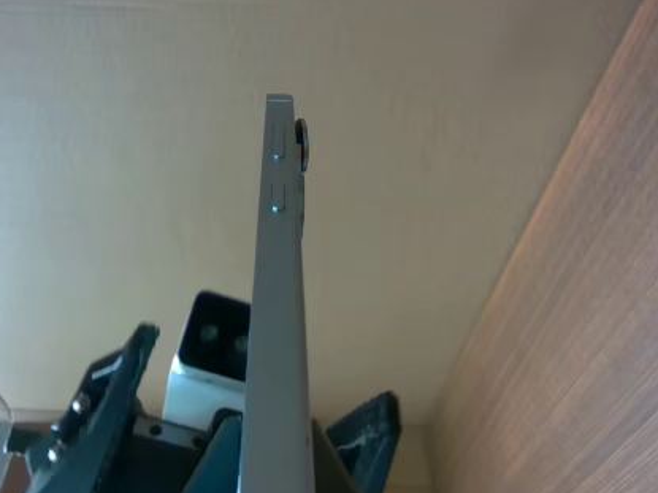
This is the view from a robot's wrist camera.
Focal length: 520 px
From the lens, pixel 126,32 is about 40.5 centimetres away.
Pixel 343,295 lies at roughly 66.1 centimetres from the camera.
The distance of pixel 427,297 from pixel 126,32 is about 45.5 centimetres.
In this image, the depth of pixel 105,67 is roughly 42.5 centimetres.
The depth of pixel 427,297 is 66.4 centimetres.
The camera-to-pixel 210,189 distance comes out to 52.6 centimetres.
